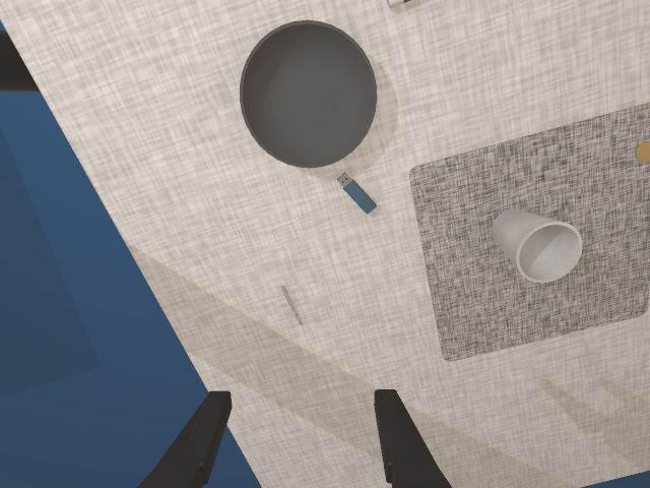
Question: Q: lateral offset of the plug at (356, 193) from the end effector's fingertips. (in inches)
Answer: Estimate: 1.7 inches to the right.

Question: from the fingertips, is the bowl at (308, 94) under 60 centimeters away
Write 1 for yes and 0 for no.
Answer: 1

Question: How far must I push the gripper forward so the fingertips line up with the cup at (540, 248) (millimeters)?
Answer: That'd be 283 millimeters.

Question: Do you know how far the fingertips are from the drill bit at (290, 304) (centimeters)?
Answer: 33.1 centimeters from the fingertips.

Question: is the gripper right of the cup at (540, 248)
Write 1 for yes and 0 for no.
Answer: 0

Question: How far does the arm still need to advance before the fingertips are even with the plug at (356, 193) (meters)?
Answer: Around 0.298 meters to go.

